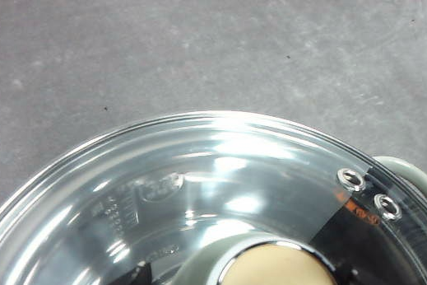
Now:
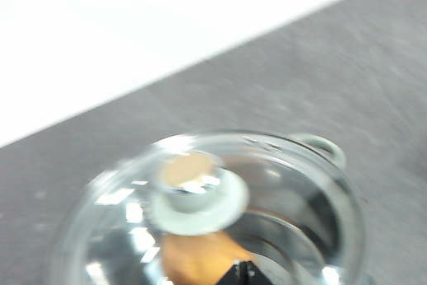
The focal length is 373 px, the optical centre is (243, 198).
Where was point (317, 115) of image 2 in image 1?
[352, 74]
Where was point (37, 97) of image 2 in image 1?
out of view
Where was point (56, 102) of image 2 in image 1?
out of view
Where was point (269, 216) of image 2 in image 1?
hidden
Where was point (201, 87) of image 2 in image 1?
out of view
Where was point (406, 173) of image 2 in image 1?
out of view
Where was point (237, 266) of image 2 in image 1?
on the gripper
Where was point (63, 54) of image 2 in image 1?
out of view
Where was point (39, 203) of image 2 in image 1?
out of view
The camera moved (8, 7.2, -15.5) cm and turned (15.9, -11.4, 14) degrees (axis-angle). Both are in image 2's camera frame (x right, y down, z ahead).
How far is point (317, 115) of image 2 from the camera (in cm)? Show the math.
Match in image 1: (352, 74)
Lens distortion: small
With the camera's turn undone = (352, 74) rotated by (-15.9, 11.4, -14) degrees = (406, 145)
Parallax in x = 406 - 317 = 89 px
Pixels from centre = 406 - 243 = 163 px
Depth = (focal length * move right - pixels from centre * move ahead) / parallax = (373 * 8 - 163 * (-15.5)) / 89 = (2984 - (-2526.5)) / 89 = 5510.5 / 89 = 61.9 cm
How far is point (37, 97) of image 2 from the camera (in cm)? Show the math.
Match in image 1: out of view, so can't triangulate
Depth by eye: about 67.8 cm
